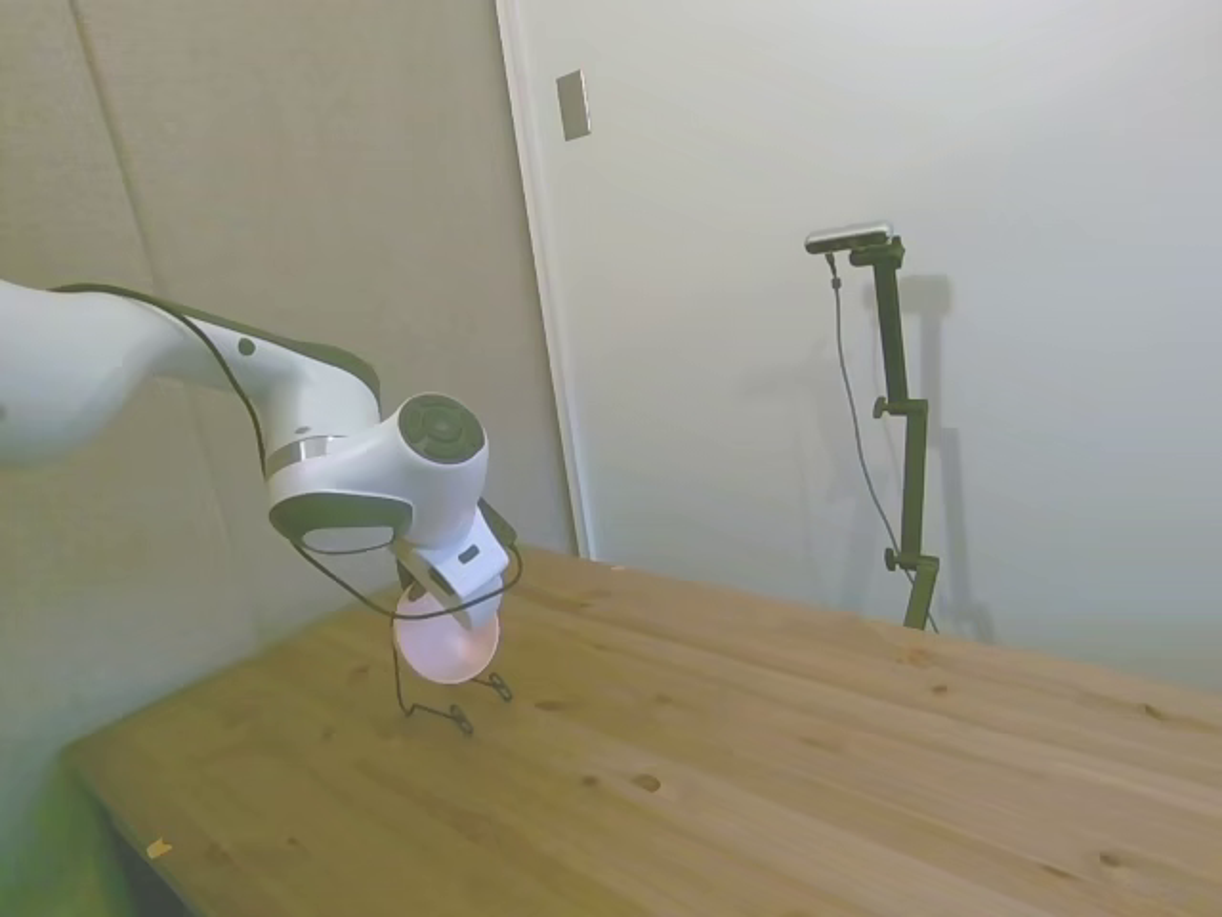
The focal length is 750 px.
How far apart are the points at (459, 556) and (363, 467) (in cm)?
15.3
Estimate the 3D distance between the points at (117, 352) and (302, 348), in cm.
17.5
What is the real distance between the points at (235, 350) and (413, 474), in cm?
16.4
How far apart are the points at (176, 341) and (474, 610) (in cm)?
34.5
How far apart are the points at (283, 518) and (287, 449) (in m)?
0.055
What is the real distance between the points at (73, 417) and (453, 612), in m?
0.401
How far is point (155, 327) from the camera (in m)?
0.509
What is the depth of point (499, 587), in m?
0.737
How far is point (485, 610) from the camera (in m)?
0.736
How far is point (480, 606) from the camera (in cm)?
72.4
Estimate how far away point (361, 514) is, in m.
0.588
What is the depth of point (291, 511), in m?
0.576
